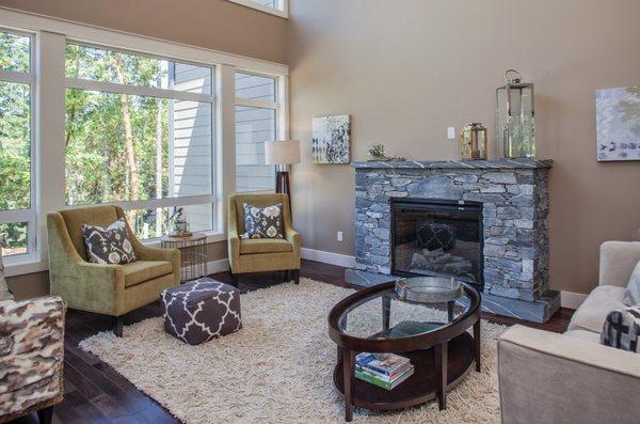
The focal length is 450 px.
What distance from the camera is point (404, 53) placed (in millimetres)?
4910

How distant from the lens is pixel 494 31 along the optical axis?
4.22 meters

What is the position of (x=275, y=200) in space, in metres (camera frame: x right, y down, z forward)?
(-0.52, -0.14, 5.34)

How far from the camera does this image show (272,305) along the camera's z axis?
407 cm

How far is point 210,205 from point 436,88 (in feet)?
9.62

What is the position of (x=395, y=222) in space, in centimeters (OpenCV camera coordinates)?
(79, 11, 472)

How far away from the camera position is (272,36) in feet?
19.6

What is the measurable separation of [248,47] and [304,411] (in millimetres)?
4650

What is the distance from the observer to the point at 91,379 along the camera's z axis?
9.02 ft

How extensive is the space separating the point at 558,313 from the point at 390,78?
115 inches

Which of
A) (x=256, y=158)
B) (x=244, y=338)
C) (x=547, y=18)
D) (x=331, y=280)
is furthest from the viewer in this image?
(x=256, y=158)

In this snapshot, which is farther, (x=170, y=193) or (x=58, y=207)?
(x=170, y=193)

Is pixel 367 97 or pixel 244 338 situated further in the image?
pixel 367 97

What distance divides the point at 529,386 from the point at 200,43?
16.3ft

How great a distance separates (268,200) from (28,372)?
3454mm

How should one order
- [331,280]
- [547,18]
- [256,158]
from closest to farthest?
[547,18] → [331,280] → [256,158]

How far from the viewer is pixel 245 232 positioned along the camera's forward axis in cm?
512

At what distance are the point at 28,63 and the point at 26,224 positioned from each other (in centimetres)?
143

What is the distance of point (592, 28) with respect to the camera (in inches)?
146

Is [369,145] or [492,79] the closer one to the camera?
[492,79]

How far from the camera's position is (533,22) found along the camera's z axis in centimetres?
399

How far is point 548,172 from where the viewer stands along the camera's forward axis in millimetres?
4000

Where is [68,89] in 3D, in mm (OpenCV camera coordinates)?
(-2367, -1156, 4254)
